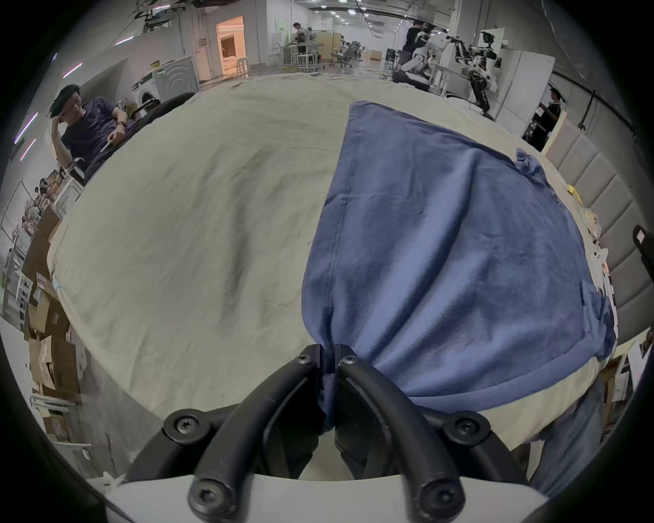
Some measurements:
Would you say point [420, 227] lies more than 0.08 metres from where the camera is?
Yes.
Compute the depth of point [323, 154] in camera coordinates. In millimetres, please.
Roughly 213 millimetres.
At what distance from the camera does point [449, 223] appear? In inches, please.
Roughly 6.5 inches.
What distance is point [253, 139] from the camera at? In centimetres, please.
Roughly 23.4 centimetres.
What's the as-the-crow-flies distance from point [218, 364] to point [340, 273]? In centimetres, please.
Roughly 10.7 centimetres.
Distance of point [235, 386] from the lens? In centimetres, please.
Roughly 10.0 centimetres.
